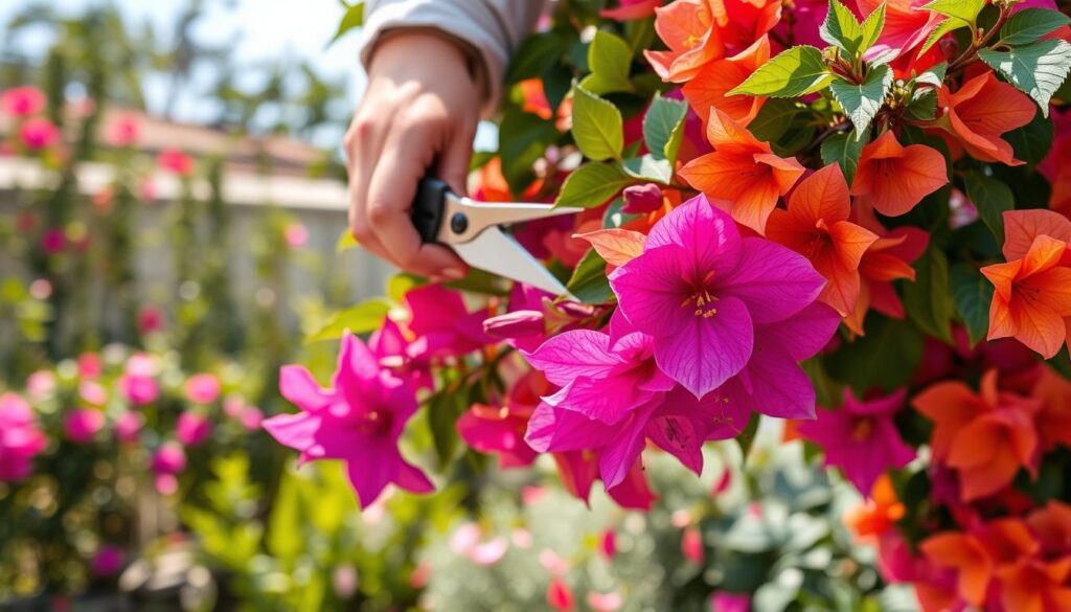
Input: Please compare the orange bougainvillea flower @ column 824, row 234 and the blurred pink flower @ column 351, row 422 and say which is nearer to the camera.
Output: the orange bougainvillea flower
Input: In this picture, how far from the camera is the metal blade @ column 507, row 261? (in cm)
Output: approx. 72.6 cm
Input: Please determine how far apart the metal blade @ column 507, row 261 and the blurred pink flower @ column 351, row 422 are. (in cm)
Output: approx. 12.1 cm
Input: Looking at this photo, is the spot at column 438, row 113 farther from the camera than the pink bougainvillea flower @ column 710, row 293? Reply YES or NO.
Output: YES
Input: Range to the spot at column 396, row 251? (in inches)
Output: approx. 29.4 in
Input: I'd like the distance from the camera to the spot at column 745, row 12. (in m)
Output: approx. 0.646 m
